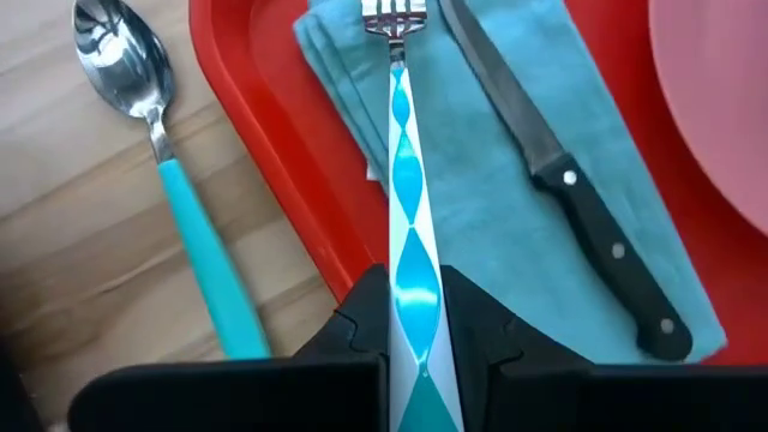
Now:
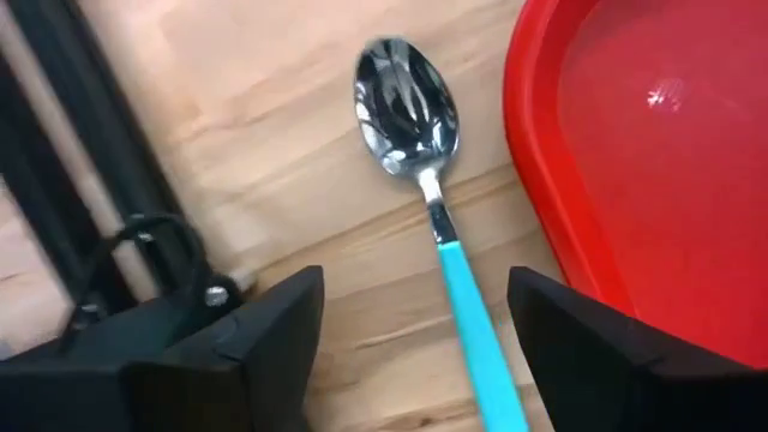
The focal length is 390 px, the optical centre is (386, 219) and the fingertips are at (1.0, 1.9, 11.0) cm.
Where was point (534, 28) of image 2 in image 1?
out of view
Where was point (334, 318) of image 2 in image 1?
[70, 268]
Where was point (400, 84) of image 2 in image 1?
[117, 35]
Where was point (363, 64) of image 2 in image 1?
[78, 11]
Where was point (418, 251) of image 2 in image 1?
[149, 184]
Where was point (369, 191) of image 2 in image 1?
[102, 133]
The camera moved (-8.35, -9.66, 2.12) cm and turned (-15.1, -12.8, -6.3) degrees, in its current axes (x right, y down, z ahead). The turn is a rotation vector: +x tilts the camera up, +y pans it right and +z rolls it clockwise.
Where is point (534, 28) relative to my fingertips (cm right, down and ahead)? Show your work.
In image 1: out of view, so can't triangulate
Depth ≈ 13.3 cm
Right of the camera = (x − centre x) × depth / focal length = (534 − 386) × 13.3 / 390 = 5.0 cm
Down from the camera = (y − centre y) × depth / focal length = (28 − 219) × 13.3 / 390 = -6.5 cm
Offset = (right, down, depth) − fingertips = (5.0, -6.5, 13.3) − (1.0, 1.9, 11.0) = (4.0, -8.4, 2.3) cm
Between the fingers? no
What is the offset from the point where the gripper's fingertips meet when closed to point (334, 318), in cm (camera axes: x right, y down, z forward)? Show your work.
In image 1: (70, 268)
Lens distortion: small
Corrected for the turn = (70, 268) rotated by (15.1, 12.8, 6.3) degrees = (194, 138)
Parallax in y = 138 − 318 = -180 px
Pixels from centre = 138 − 219 = -81 px
Depth = (focal length × move down − pixels from centre × move ahead) / parallax = (390 × (-9.66) − (-81) × 2.12) / (-180) = (-3767.4 − (-171.72)) / (-180) = -3595.68 / (-180) = 20.0 cm
Right of the camera = (x − centre x) × depth / focal length = (334 − 386) × 20.0 / 390 = -2.7 cm
Down from the camera = (y − centre y) × depth / focal length = (318 − 219) × 20.0 / 390 = 5.1 cm
Offset = (right, down, depth) − fingertips = (-2.7, 5.1, 20.0) − (1.0, 1.9, 11.0) = (-3.7, 3.2, 9.0) cm
Between the fingers? no
